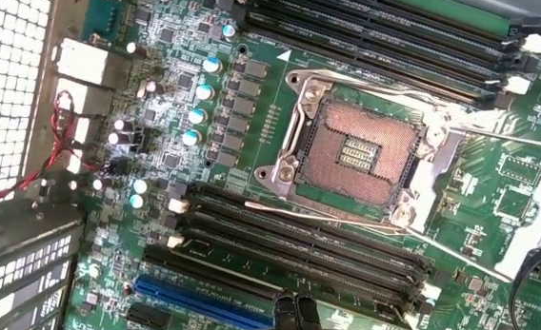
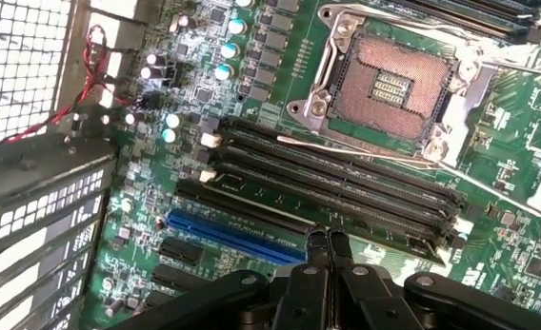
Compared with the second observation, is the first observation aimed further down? No.
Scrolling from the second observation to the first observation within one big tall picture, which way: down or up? Up.
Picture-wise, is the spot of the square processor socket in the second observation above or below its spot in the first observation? Above.
